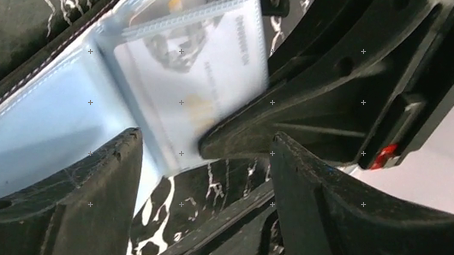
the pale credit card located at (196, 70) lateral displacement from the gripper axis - Left by 0.3 centimeters
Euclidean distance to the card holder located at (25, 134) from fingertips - 6.5 centimeters
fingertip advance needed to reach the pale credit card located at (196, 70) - 2.6 centimeters
